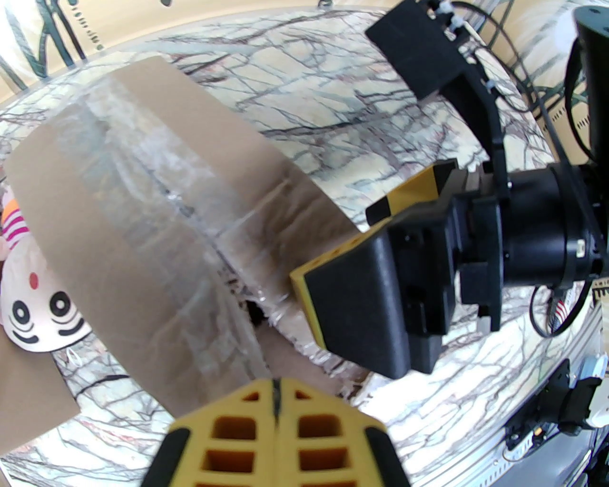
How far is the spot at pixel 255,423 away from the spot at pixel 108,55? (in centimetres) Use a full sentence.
The estimated distance from the spot at pixel 108,55 to the spot at pixel 255,423 is 49.5 cm.
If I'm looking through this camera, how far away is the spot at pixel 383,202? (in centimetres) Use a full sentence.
The z-distance from the camera to the spot at pixel 383,202 is 21.3 cm.
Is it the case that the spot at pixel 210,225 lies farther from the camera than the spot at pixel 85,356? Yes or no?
No
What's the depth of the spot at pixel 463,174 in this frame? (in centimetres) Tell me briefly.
The spot at pixel 463,174 sits 11.6 cm from the camera.
